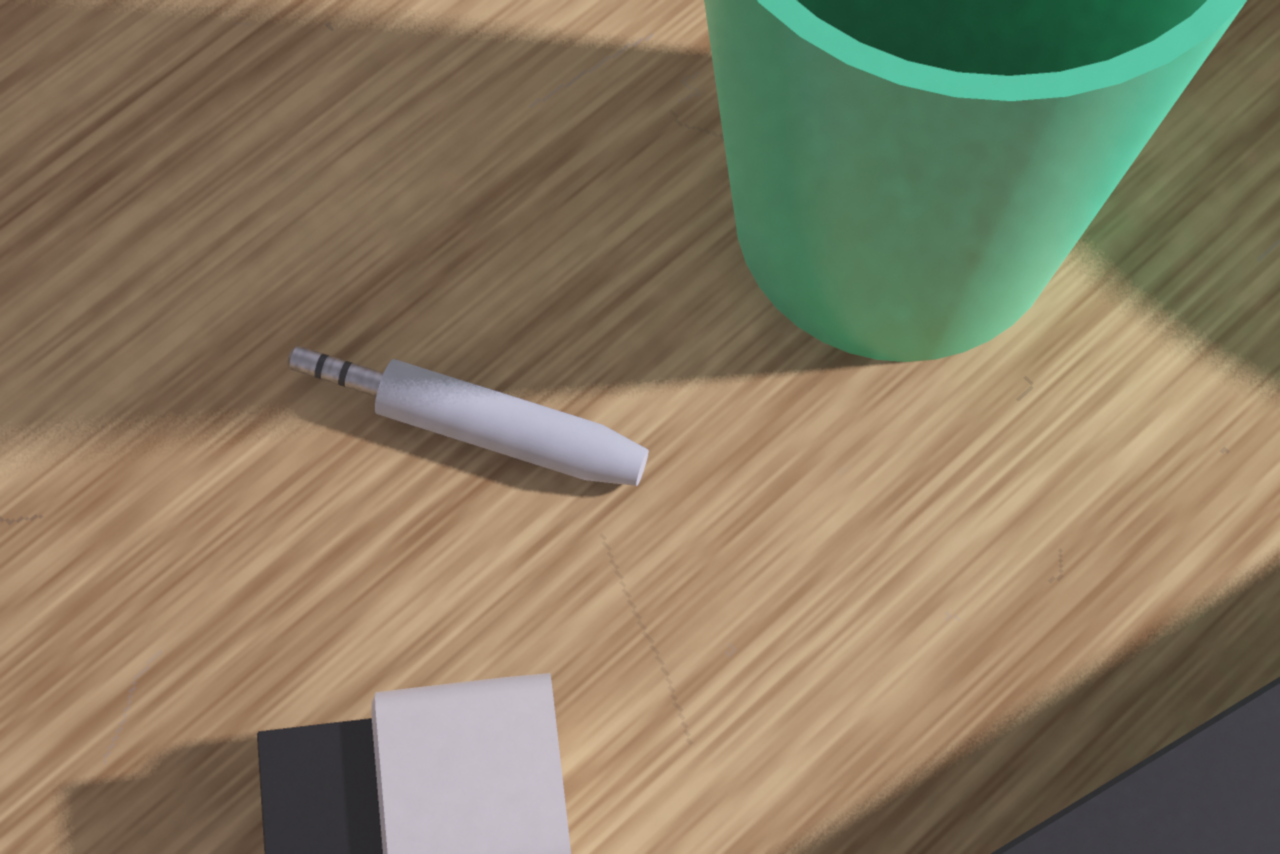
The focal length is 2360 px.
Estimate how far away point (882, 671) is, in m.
0.315
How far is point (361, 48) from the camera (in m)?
0.350
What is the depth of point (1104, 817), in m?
0.279
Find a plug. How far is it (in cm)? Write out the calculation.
Location: (485, 418)
Edges: (289, 356), (643, 468)
Apparent size = √((643 − 289)² + (468 − 356)²) = 371 px
Actual size ≈ 5.1 cm
Depth = focal length × actual size ÷ apparent size = 2360 × 5.1 ÷ 371 = 32.4 cm
